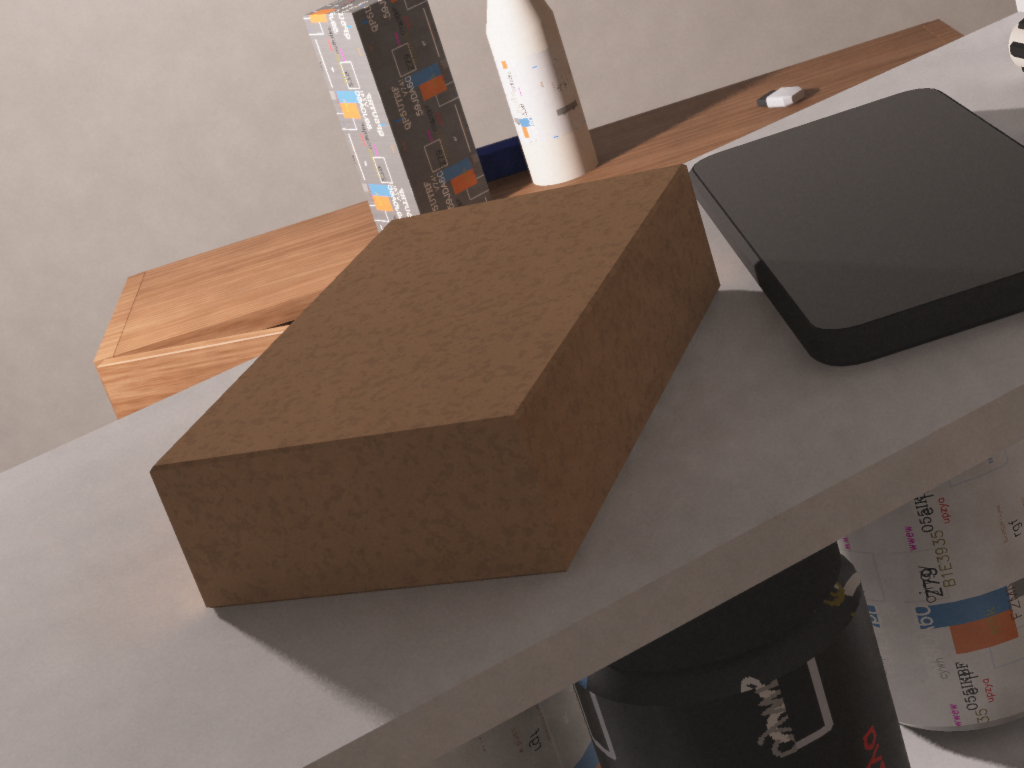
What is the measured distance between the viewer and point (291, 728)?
0.318m

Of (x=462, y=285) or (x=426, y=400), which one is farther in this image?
(x=462, y=285)

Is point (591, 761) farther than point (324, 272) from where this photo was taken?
No

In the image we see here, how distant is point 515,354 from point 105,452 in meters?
0.157

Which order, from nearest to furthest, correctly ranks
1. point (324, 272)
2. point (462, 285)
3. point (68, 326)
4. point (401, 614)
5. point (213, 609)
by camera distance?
point (401, 614) < point (213, 609) < point (462, 285) < point (324, 272) < point (68, 326)

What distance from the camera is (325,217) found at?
1767mm

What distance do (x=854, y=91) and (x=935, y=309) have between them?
0.638 ft

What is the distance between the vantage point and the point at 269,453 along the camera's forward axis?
0.347m

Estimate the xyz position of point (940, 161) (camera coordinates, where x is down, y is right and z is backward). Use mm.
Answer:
(-54, 103, -453)

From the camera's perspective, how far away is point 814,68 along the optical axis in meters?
1.722

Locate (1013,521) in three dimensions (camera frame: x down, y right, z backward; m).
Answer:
(0.035, 0.127, -0.479)

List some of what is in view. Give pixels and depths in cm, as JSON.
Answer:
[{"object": "phone", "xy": [876, 223], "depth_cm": 42.8}]

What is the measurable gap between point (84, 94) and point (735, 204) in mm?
2412

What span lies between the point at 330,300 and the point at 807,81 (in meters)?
1.331

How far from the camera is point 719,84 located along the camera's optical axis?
110.57 inches

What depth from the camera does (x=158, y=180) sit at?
2807mm

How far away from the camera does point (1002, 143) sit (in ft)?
1.481

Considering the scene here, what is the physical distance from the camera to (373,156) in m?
1.605
